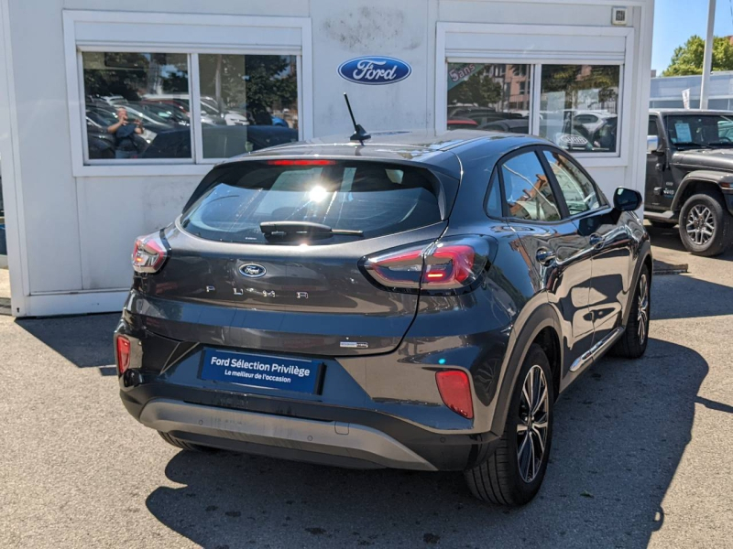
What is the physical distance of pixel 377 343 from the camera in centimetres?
315

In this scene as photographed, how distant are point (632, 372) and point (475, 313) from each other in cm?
299

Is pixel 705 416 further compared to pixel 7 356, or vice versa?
pixel 7 356

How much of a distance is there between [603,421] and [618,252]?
1.11 metres

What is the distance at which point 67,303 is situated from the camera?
762 centimetres

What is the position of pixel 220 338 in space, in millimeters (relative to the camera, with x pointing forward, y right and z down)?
(3354, -608, 265)

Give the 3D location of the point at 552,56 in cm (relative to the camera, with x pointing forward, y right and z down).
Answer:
(894, 206, -242)

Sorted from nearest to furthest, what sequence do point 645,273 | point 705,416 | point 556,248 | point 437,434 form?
point 437,434 → point 556,248 → point 705,416 → point 645,273

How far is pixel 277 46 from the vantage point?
26.0 ft

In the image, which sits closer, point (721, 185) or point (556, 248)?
point (556, 248)

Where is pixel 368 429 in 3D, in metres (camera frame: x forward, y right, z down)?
(3.13, 0.01, 0.60)

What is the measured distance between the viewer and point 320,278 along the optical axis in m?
3.23

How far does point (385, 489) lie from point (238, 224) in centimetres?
147

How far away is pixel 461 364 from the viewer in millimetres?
3121

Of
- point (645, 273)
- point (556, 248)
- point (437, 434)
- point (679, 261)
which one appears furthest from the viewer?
point (679, 261)

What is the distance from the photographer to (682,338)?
6.72 meters

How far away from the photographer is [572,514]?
3.62 meters

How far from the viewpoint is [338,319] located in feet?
10.5

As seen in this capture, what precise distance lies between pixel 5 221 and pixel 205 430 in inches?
195

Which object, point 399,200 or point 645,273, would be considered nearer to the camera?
point 399,200

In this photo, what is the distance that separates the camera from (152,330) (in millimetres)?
3521

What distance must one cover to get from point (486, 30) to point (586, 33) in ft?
4.02

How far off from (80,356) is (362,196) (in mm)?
3620
